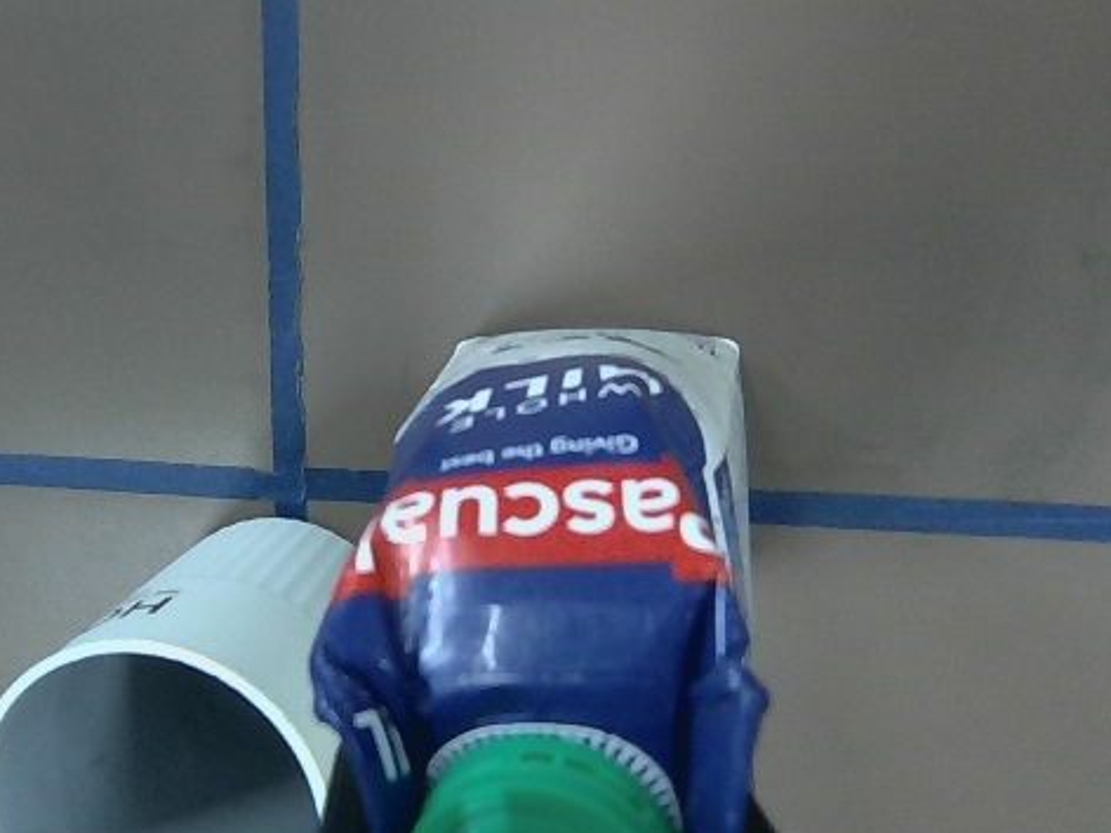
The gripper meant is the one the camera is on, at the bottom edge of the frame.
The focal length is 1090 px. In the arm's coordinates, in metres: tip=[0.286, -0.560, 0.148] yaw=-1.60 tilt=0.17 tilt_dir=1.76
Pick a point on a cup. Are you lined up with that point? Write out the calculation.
Cup: pixel (156, 758)
Spot straight below the gripper: (527, 805)
Gap right in the picture ≈ -0.115 m
Gap up in the picture ≈ -0.056 m, after correcting for the viewing angle (in raw pixels, the point is above the landing spot)
Picture right, in the arm's axes = (cos(yaw), sin(yaw)) = (cos(-1.60), sin(-1.60)) = (-0.029, -1.000)
Picture up, in the arm's axes = (-sin(yaw), cos(yaw)) = (1.000, -0.029)
Move = gap right × picture right + gap up × picture up = -0.115 × (-0.029, -1.000) + (-0.056) × (1.000, -0.029) = (-0.053, 0.117) m
Goal = tip + move = (0.286, -0.560) + (-0.053, 0.117) = (0.233, -0.443) m
Length of the move = √((-0.053)² + 0.117²) = 0.128 m
Lined up (within 0.02 m)? 0.128 ≥ 0.02, so no
